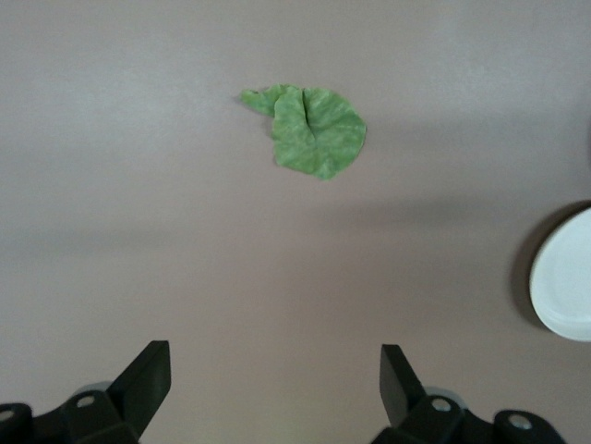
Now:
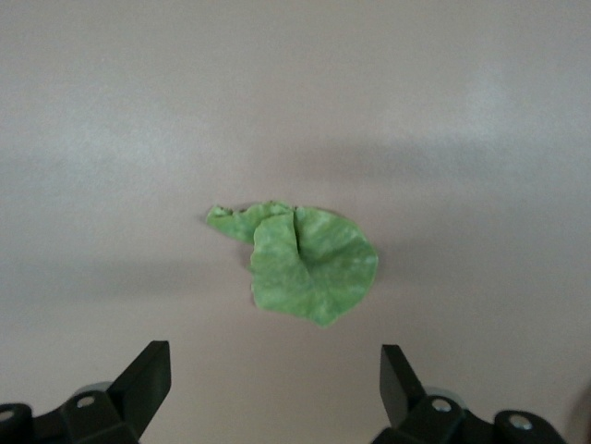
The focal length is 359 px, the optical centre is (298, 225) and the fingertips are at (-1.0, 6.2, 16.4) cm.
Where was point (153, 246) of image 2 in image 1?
[202, 121]
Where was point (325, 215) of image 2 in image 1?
[325, 91]
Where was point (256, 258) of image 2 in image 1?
[276, 125]
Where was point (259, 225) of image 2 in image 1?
[278, 99]
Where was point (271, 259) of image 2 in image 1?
[287, 125]
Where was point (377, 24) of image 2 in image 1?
out of view
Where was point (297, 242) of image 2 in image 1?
[305, 113]
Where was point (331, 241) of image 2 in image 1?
[331, 113]
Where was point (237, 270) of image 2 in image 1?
[263, 138]
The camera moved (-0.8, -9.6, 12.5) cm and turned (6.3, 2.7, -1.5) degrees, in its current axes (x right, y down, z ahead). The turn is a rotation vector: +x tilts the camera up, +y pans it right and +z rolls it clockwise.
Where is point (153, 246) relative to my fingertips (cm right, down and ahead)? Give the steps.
Match in image 1: (202, 121)
Lens distortion: small
With the camera's turn undone = (202, 121) rotated by (-6.3, -2.7, 1.5) degrees = (189, 159)
Parallax in y = 159 - 246 = -87 px
Pixels from centre = 159 - 225 = -66 px
Depth = (focal length * move down - pixels from centre * move ahead) / parallax = (359 * (-9.6) - (-66) * 12.5) / (-87) = (-3446.4 - (-825)) / (-87) = -2621.4 / (-87) = 30.1 cm
Right of the camera = (x - centre x) * depth / focal length = (153 - 298) * 30.1 / 359 = -12.2 cm
Down from the camera = (y - centre y) * depth / focal length = (246 - 225) * 30.1 / 359 = 1.8 cm
From the fingertips = (right, down, depth) - fingertips = (-12.2, 1.8, 30.1) - (-1.0, 6.2, 16.4) = (-11.2, -4.4, 13.7) cm
Between the fingers? no
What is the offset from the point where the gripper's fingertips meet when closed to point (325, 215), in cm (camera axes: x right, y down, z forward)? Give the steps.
Match in image 1: (325, 91)
Lens distortion: small
With the camera's turn undone = (325, 91) rotated by (-6.3, -2.7, 1.5) degrees = (310, 135)
Parallax in y = 135 - 215 = -80 px
Pixels from centre = 135 - 225 = -90 px
Depth = (focal length * move down - pixels from centre * move ahead) / parallax = (359 * (-9.6) - (-90) * 12.5) / (-80) = (-3446.4 - (-1125)) / (-80) = -2321.4 / (-80) = 29.0 cm
Right of the camera = (x - centre x) * depth / focal length = (325 - 298) * 29.0 / 359 = 2.2 cm
Down from the camera = (y - centre y) * depth / focal length = (215 - 225) * 29.0 / 359 = -0.8 cm
From the fingertips = (right, down, depth) - fingertips = (2.2, -0.8, 29.0) - (-1.0, 6.2, 16.4) = (3.2, -7.0, 12.6) cm
Between the fingers? no
